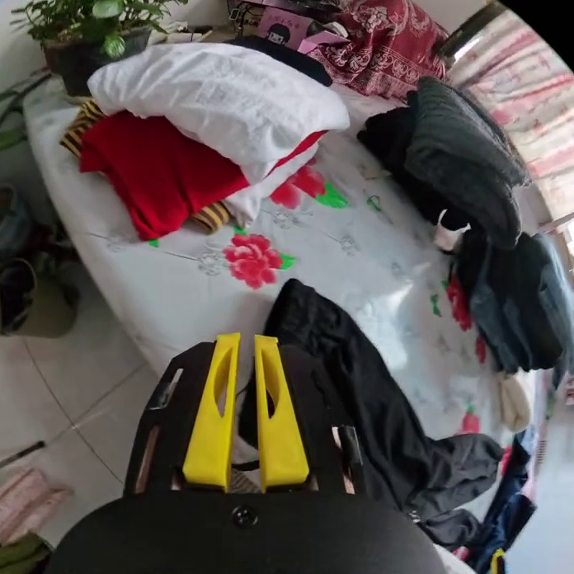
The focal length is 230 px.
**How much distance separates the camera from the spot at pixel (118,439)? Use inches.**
The depth of the spot at pixel (118,439) is 27 inches.

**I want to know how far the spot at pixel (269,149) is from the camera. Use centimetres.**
The estimated depth of the spot at pixel (269,149) from the camera is 21 centimetres.

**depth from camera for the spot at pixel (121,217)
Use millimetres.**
The range from the camera to the spot at pixel (121,217) is 251 millimetres.

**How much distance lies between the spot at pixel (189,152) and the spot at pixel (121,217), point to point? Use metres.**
The segment joining the spot at pixel (189,152) and the spot at pixel (121,217) has a length of 0.12 metres.

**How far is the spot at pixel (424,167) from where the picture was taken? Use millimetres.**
In camera coordinates, the spot at pixel (424,167) has a depth of 401 millimetres.

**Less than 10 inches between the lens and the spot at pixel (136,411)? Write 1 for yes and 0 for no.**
0

